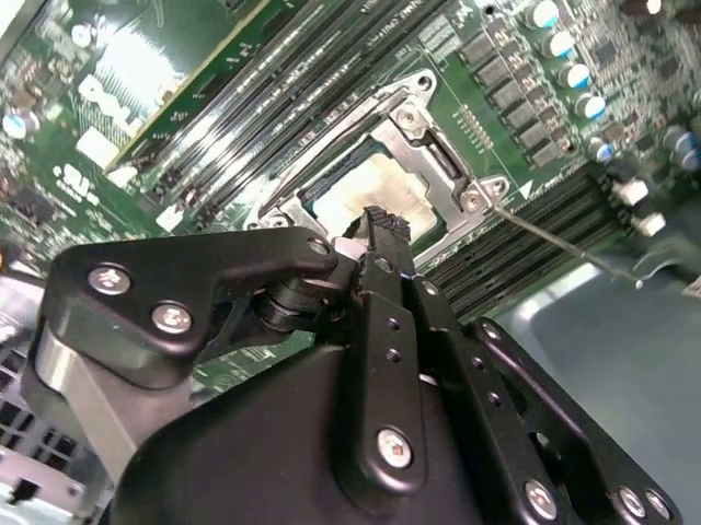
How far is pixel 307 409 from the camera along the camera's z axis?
70 millimetres

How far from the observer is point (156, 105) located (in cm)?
16.7

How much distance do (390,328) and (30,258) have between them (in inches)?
7.62

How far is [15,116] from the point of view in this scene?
0.546 feet

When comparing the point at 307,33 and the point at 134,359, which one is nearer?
the point at 134,359

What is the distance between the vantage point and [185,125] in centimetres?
16.6

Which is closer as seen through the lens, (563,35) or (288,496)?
(288,496)

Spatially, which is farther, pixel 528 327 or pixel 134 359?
pixel 528 327

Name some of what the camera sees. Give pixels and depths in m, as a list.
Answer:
- thin metal locking lever (549, 236): 0.196 m
- chip (381, 187): 0.179 m

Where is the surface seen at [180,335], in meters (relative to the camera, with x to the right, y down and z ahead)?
(-0.026, 0.012, 0.067)

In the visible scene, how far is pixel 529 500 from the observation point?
0.064m

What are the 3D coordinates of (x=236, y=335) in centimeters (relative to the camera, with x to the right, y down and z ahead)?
(-2.6, 1.7, 10.0)

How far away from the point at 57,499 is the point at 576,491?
0.184 m

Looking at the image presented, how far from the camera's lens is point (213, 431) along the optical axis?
2.33 inches

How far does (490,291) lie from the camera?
21.6 cm

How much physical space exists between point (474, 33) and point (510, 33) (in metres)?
0.013

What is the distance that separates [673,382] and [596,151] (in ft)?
0.302

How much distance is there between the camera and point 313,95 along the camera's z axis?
0.166m
